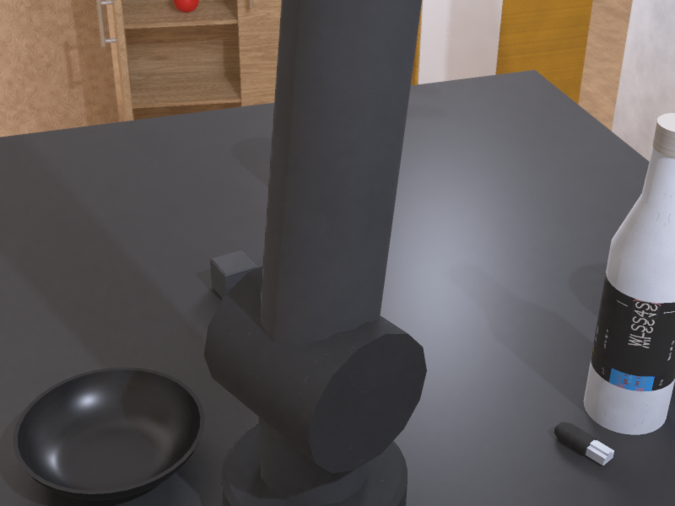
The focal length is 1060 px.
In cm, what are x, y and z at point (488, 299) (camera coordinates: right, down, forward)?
(12.8, 4.0, 90.4)

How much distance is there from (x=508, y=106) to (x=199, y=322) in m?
0.532

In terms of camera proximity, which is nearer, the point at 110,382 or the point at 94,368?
the point at 110,382

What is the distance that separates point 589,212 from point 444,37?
44.48 inches

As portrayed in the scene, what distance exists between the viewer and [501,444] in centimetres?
75.2

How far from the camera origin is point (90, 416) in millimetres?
761

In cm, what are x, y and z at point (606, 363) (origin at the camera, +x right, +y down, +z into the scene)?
(18.8, 7.8, 74.5)

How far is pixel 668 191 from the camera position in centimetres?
67.3

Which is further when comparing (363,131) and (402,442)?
(402,442)

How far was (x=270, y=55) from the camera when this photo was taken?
2541mm

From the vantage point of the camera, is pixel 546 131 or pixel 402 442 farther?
pixel 546 131

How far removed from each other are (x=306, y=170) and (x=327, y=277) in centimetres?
6.2

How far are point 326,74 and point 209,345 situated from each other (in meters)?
0.198

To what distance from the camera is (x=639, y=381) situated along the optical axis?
2.415ft

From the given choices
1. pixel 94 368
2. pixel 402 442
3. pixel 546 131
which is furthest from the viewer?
pixel 546 131

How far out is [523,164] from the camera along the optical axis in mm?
1115

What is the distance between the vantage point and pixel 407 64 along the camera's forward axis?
0.533 meters

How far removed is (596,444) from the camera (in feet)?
2.417

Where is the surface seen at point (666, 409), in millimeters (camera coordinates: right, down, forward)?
(236, 112, 764)

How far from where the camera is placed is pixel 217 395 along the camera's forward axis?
2.604ft

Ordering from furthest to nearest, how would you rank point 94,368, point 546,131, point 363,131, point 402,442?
point 546,131
point 94,368
point 402,442
point 363,131

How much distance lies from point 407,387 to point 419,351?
2.4 cm

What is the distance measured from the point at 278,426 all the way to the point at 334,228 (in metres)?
0.128
